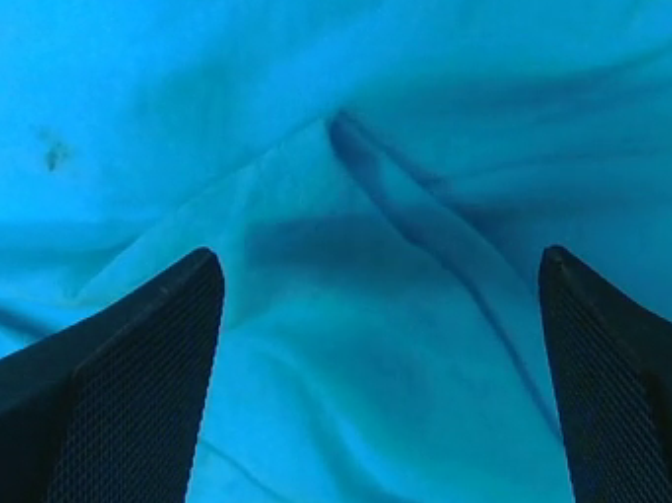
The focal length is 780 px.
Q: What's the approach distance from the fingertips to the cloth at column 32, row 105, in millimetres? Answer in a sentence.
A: Ignoring sideways offset, the cloth is ahead of the fingertips along the gripper's pointing direction by 53 mm.
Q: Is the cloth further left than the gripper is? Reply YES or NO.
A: YES
